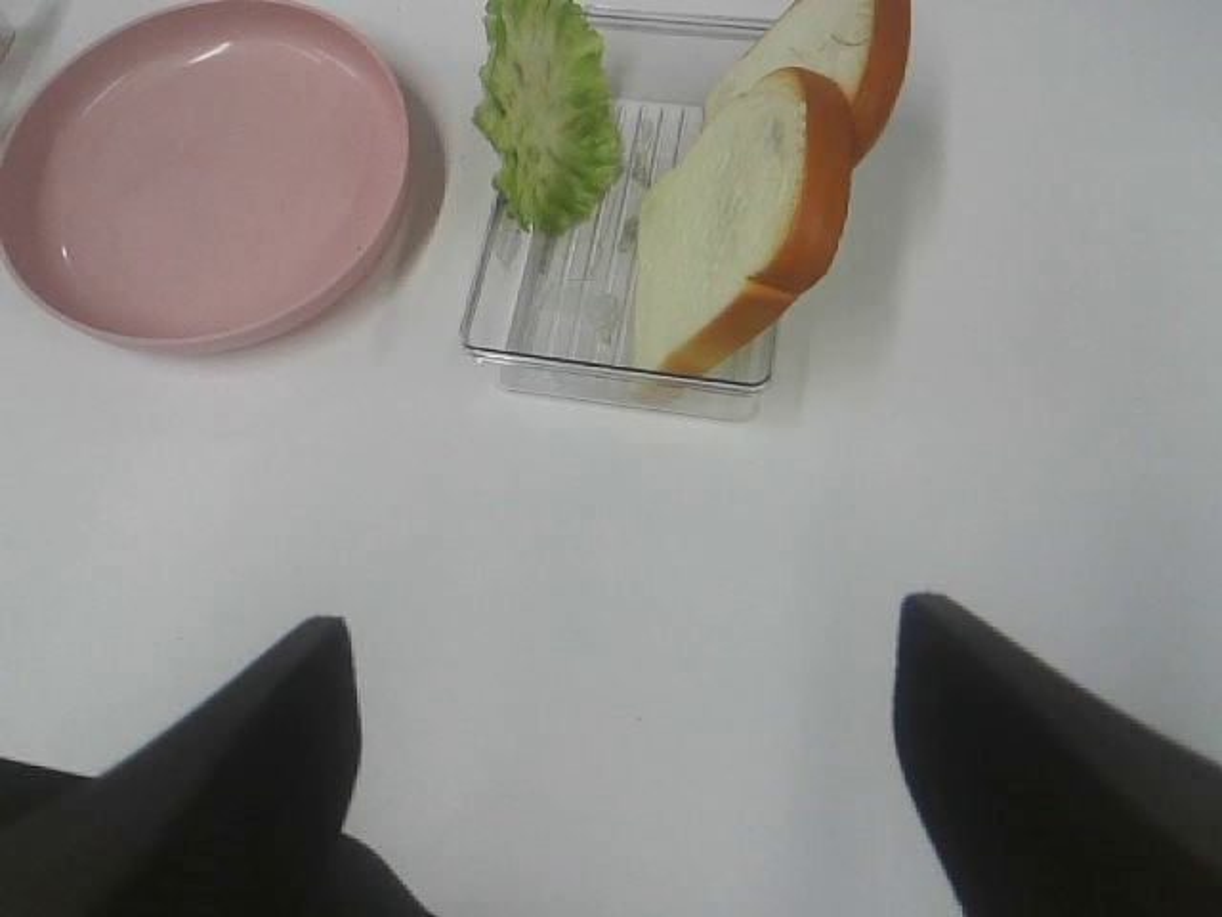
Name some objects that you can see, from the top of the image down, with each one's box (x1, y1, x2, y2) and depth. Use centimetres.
pink plate: [0, 0, 409, 352], 49.1 cm
bread slice: [705, 0, 911, 160], 35.5 cm
clear plastic container: [462, 8, 775, 420], 45.2 cm
bread slice: [634, 69, 855, 374], 34.9 cm

